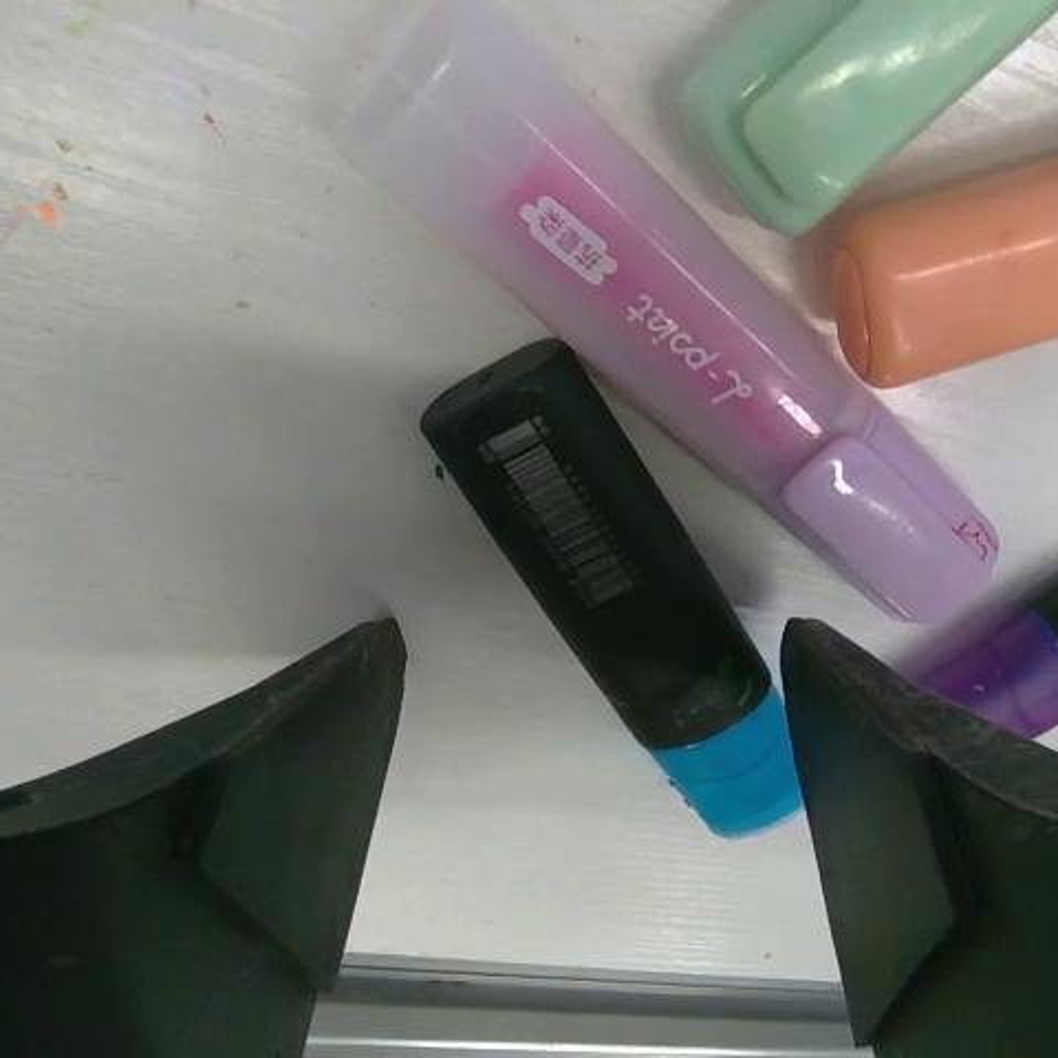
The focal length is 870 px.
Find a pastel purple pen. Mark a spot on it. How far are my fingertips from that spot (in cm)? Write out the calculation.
Where the fingertips would meet: pixel (589, 635), depth ~ 14.9 cm
Pastel purple pen: pixel (468, 122), depth ~ 9.6 cm
Ahead = object depth - fingertip depth = 9.6 - 14.9 = -5.3 cm
Right of the fingertips ~ -1.2 cm
Down from the fingertips ~ -6.3 cm
Distance = sqrt(ahead**2 + right**2 + down**2) = sqrt((-5.3)**2 + (-1.2)**2 + (-6.3)**2) = 8.3 cm
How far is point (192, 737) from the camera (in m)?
0.093
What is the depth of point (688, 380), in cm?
11.4
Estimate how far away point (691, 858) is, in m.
0.198
